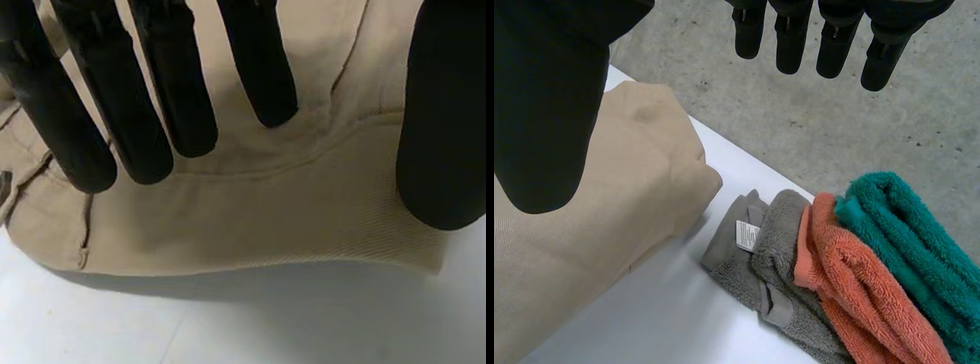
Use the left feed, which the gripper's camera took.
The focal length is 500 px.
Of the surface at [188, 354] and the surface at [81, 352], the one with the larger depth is the surface at [81, 352].
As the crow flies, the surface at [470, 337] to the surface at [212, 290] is 7.9 centimetres.
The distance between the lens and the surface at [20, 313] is 20.8 centimetres.
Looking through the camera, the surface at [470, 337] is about 12.1 centimetres away.
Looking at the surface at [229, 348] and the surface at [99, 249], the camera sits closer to the surface at [229, 348].
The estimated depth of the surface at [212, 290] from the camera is 16.4 centimetres.
